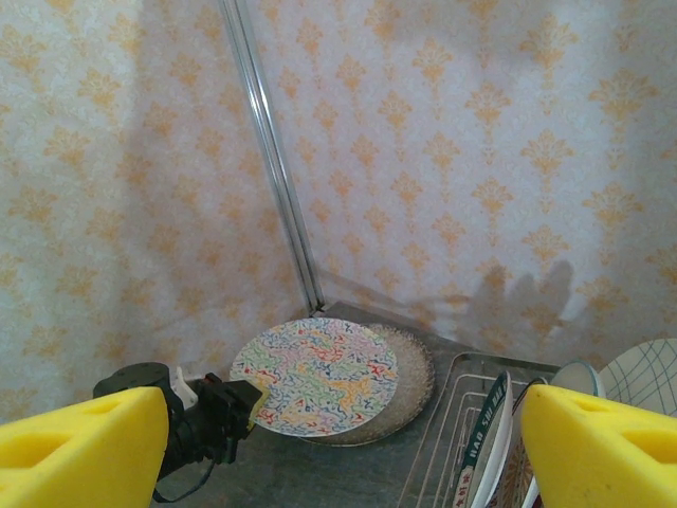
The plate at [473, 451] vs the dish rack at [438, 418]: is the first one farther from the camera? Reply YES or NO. NO
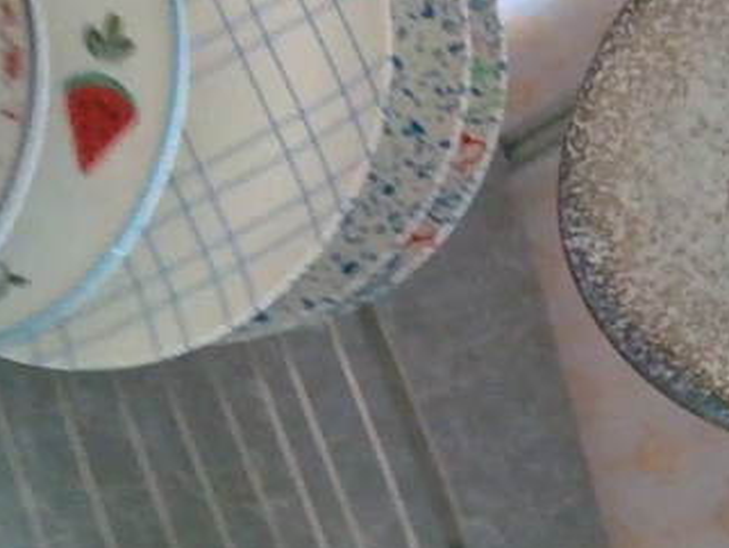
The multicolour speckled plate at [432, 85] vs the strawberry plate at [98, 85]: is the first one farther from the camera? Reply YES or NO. YES
